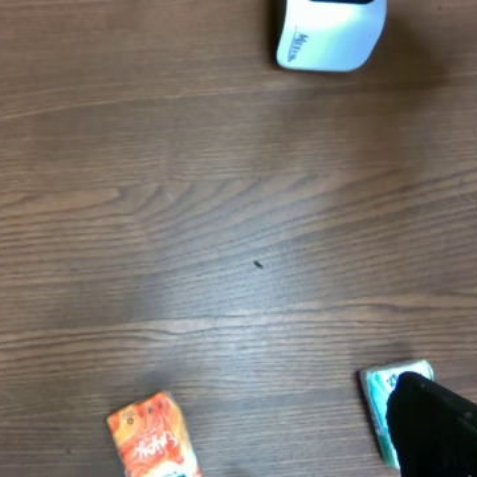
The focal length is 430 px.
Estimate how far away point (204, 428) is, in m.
0.348
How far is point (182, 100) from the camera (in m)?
0.420
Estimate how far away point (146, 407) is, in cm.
32.6
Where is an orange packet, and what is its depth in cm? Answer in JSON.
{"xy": [147, 424], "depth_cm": 32.2}
